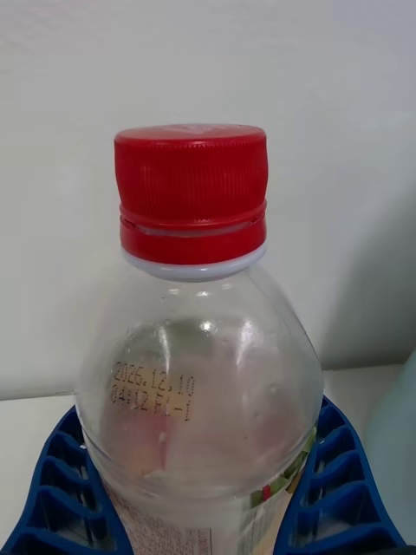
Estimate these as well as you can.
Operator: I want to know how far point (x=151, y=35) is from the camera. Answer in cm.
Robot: 12.5 cm
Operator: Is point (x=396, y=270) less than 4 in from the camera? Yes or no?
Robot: No
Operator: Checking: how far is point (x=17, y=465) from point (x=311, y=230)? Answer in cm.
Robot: 23.2 cm
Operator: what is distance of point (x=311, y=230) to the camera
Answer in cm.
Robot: 19.2 cm
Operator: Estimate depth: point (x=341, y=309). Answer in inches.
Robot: 9.4 in
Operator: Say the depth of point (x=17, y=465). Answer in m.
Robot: 0.214 m
